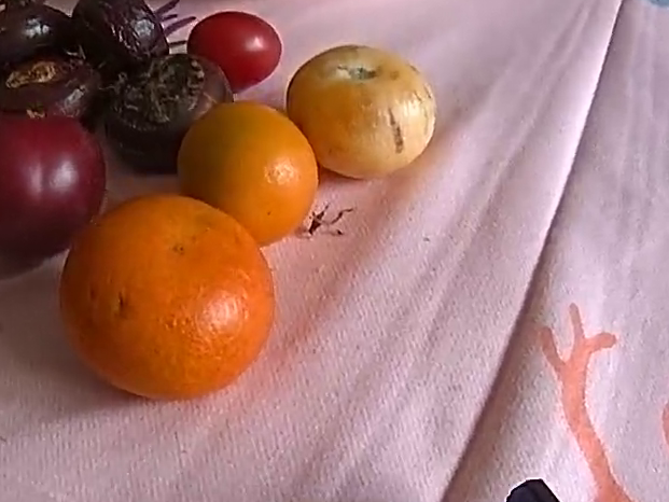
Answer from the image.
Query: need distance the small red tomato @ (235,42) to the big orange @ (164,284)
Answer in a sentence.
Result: Measured in 3D, the distance from the small red tomato @ (235,42) to the big orange @ (164,284) is 0.119 m.
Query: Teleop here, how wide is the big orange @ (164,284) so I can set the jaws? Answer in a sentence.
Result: The big orange @ (164,284) has a width of 0.045 m.
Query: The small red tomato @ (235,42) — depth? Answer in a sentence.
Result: The image puts the small red tomato @ (235,42) at a depth of 0.211 m.
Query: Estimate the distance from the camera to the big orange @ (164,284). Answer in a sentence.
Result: From where the picture was taken, the big orange @ (164,284) is about 0.128 m away.
